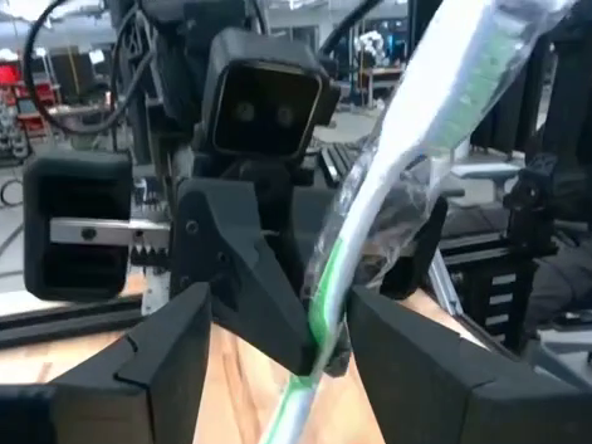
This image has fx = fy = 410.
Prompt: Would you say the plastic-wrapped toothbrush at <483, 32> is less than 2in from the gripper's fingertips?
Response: no

